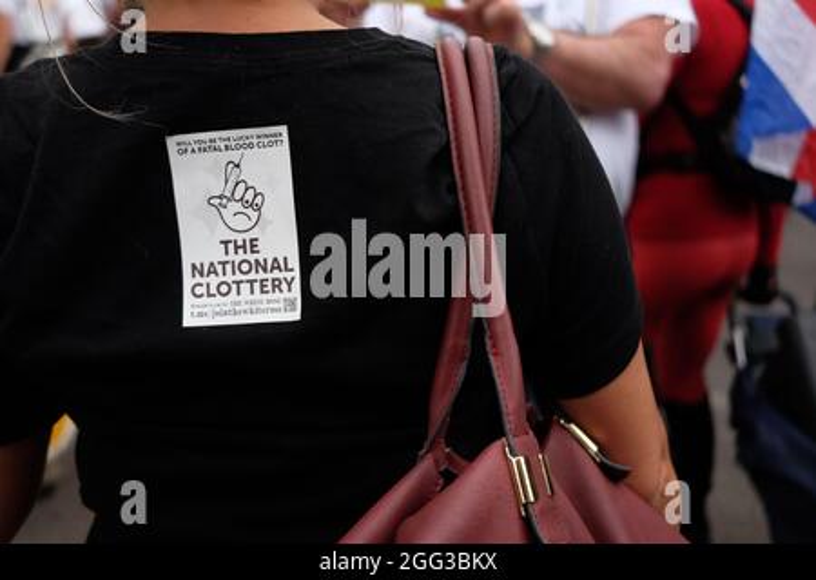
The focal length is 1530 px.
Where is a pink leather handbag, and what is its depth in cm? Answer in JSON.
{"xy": [523, 459], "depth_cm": 80.9}
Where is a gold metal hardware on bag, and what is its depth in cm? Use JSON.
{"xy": [595, 452], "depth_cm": 89.1}
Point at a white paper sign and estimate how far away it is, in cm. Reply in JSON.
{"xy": [236, 227], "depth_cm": 82.2}
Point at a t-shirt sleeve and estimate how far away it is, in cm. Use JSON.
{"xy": [572, 245], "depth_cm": 84.3}
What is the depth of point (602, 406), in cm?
90.5
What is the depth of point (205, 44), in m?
0.81
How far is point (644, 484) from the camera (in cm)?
94.7
